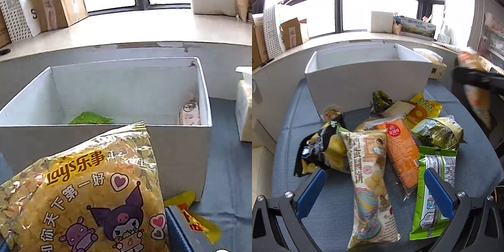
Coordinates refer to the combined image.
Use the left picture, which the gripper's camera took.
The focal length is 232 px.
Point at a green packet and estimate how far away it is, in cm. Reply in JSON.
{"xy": [89, 117], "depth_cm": 47.8}
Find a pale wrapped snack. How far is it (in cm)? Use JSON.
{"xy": [190, 111], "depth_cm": 33.6}
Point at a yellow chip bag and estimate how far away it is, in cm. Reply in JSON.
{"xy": [95, 228], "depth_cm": 8.9}
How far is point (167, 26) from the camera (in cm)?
52.5
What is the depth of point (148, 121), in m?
0.426
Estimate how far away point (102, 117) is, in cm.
47.2
